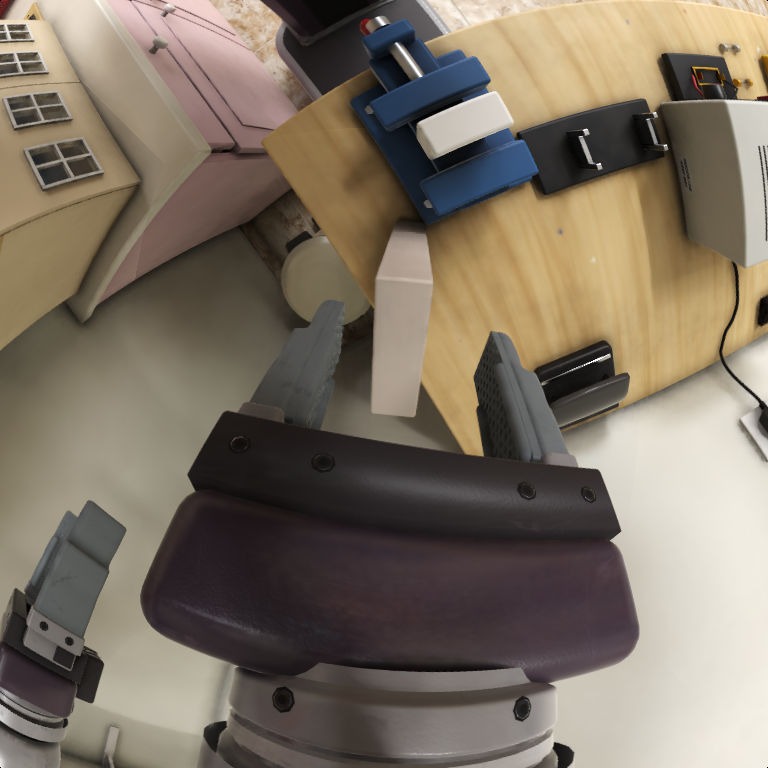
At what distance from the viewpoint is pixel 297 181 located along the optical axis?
0.284 metres

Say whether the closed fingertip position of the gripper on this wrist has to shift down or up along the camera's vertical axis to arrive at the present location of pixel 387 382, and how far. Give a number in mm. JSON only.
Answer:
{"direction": "down", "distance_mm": 19}

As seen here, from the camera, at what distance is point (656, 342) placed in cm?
34.7

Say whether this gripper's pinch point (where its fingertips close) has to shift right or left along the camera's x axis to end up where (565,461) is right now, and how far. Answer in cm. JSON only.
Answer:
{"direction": "right", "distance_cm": 3.8}

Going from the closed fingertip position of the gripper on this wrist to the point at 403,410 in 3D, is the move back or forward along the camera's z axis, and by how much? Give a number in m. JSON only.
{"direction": "forward", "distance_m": 0.061}

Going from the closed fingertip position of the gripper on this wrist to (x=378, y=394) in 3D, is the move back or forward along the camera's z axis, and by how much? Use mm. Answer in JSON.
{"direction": "forward", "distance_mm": 55}

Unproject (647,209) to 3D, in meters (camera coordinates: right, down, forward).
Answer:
(0.300, -0.199, 0.248)

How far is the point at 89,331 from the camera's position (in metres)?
0.430

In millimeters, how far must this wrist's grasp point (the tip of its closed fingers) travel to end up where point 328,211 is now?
231

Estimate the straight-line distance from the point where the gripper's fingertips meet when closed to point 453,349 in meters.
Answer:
0.253

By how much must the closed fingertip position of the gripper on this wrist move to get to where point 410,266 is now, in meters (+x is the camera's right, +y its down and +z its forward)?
(0.001, -0.046, 0.024)

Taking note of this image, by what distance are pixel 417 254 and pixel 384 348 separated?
0.068 meters

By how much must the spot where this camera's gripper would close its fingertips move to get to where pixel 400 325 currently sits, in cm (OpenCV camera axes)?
(-0.5, -1.2, 2.4)

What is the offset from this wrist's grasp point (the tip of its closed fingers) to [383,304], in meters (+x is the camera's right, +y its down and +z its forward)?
(-0.014, -0.022, 0.017)

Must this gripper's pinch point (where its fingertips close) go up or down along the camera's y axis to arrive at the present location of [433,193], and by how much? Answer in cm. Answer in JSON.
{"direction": "up", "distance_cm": 12.2}

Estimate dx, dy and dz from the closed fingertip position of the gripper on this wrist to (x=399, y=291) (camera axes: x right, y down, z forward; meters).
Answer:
(-0.006, -0.027, 0.011)

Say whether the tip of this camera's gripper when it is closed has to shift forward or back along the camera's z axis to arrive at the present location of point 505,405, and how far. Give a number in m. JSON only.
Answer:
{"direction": "back", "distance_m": 0.045}

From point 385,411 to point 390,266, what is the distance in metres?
0.093

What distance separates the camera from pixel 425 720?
0.93 inches
